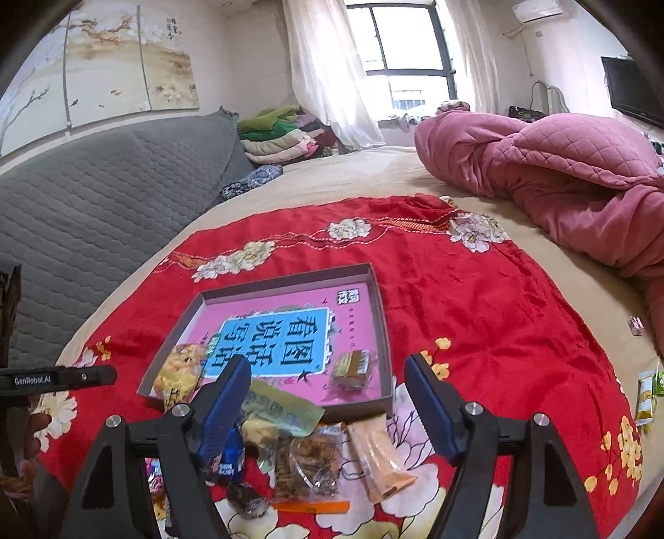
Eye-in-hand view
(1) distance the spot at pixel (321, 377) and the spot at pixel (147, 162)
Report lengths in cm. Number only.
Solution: 113.1
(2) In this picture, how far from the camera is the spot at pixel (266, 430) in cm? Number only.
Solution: 18.8
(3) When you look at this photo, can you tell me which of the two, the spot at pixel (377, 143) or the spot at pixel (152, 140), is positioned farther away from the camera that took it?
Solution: spot at pixel (377, 143)
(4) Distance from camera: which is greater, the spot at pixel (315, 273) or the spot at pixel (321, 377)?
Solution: spot at pixel (315, 273)
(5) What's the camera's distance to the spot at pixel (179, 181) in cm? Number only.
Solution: 98.2
